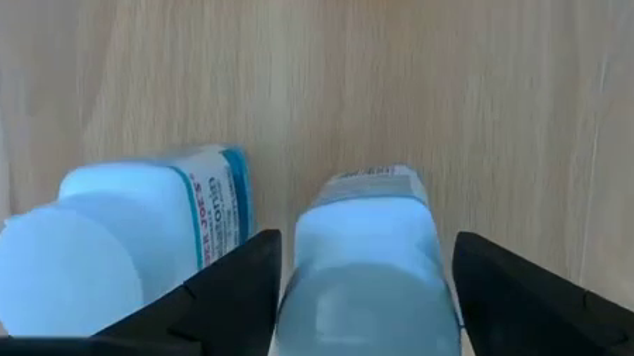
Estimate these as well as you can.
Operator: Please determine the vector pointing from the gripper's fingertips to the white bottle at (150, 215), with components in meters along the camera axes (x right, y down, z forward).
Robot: (-0.054, -0.009, 0.002)
